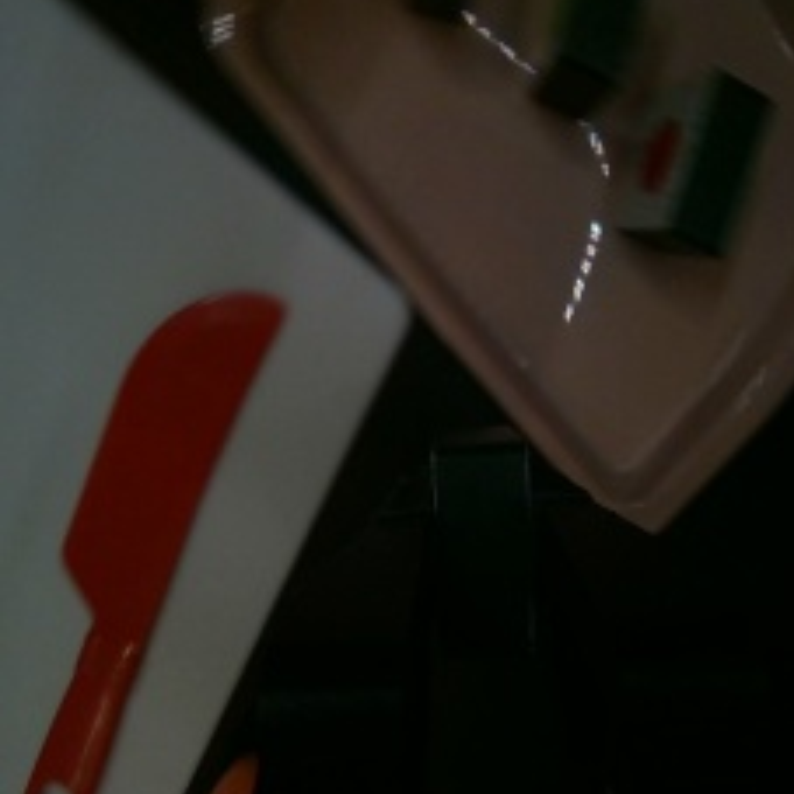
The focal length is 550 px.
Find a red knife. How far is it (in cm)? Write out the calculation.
Pixel: (180, 400)
Opposite edges: (68, 536), (169, 576)
Apparent size = sqrt((169 - 68)^2 + (576 - 536)^2) = 109 px
True size: about 4.2 cm
Distance = focal length * true size / apparent size = 550 * 4.2 / 109 = 21.2 cm
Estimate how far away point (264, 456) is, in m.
0.206
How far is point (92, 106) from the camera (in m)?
0.182
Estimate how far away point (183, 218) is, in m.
0.187
